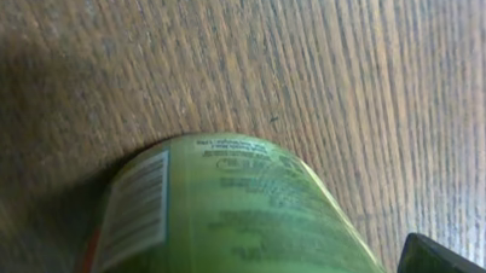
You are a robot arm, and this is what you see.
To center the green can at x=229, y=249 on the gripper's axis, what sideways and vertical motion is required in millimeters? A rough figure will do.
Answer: 5 millimetres right and 30 millimetres up
